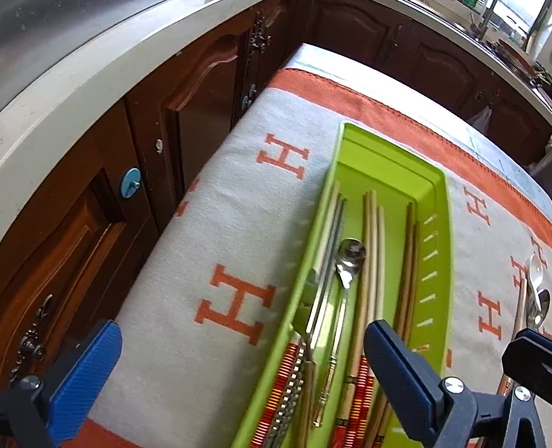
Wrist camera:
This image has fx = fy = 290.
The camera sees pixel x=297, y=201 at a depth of 25.0 cm.
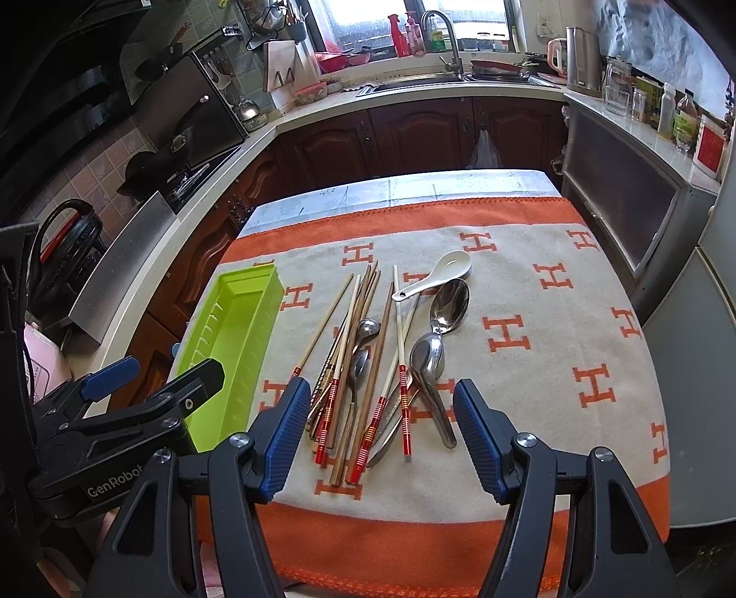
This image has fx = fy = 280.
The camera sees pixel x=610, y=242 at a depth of 61.3 cm.
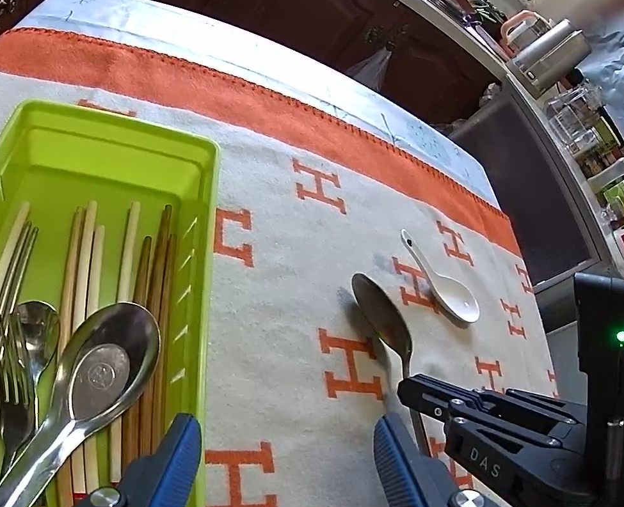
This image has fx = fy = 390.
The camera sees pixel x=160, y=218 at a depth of 22.2 cm.
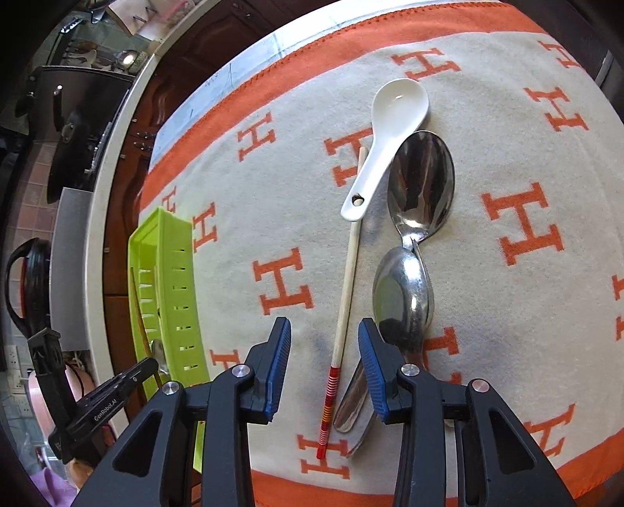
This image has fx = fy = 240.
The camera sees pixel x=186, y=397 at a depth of 6.7 cm.
